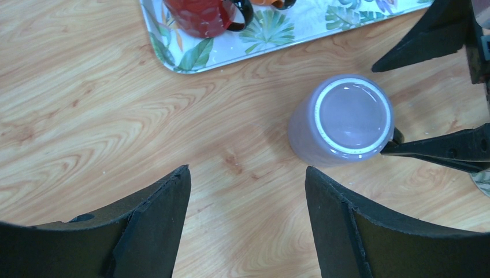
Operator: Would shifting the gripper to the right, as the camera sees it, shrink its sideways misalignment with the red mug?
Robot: No.
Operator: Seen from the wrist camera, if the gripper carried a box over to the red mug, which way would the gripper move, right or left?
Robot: Left.
